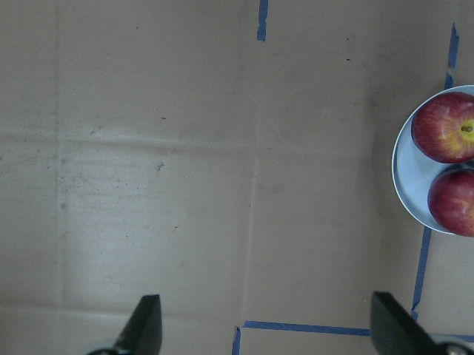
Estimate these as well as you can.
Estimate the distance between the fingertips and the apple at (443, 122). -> 31.0cm
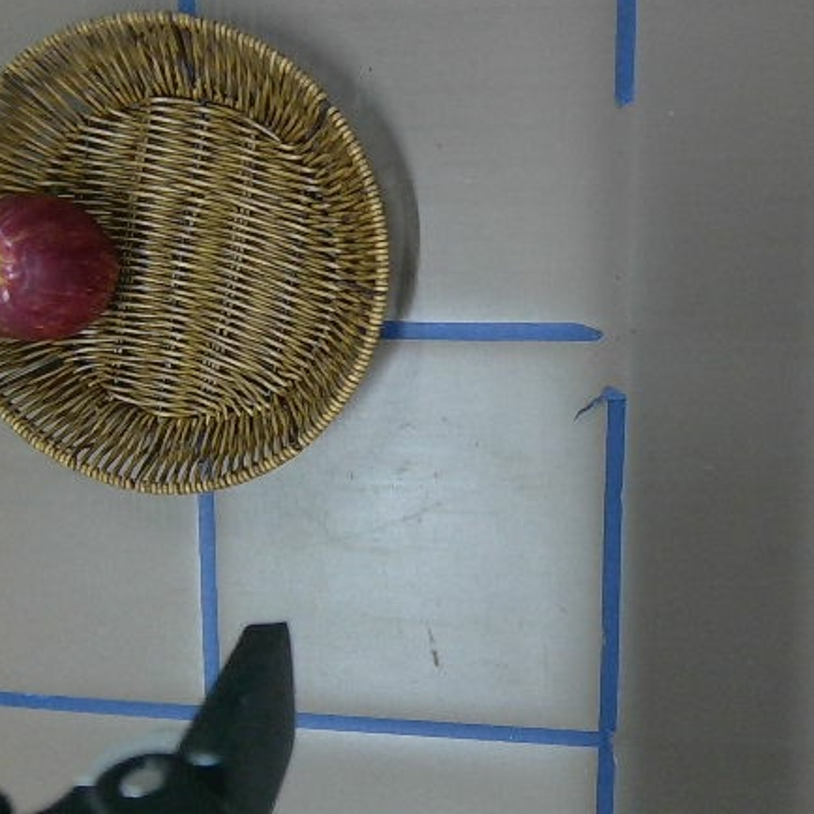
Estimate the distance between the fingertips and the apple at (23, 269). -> 36.3cm
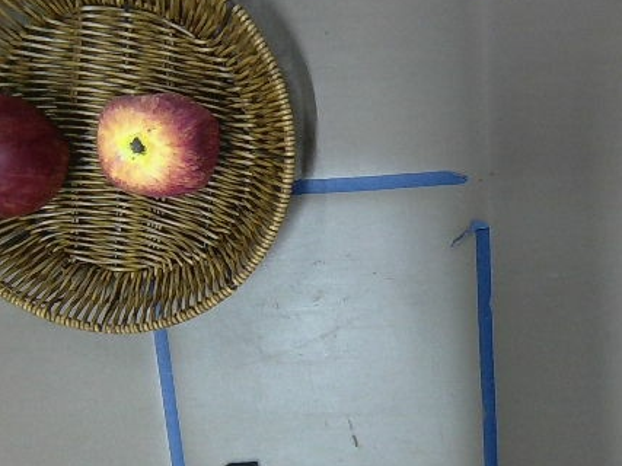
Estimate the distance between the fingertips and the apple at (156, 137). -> 30.6cm
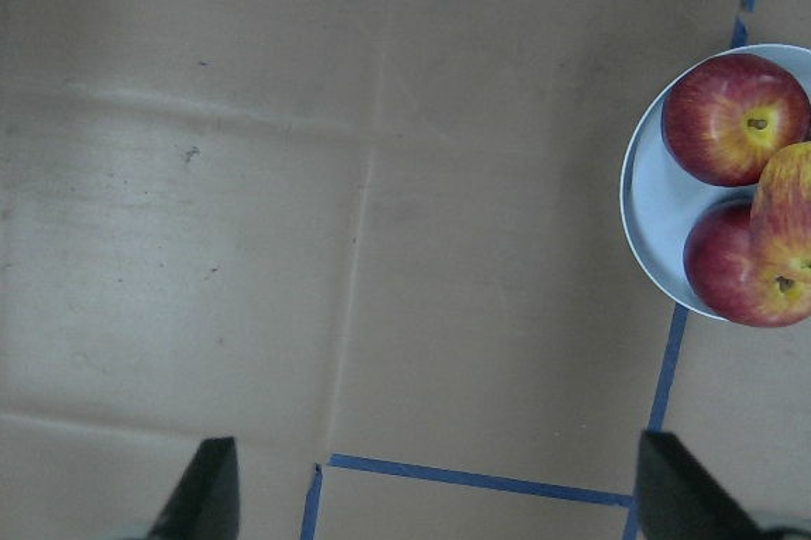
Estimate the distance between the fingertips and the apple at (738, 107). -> 30.4cm
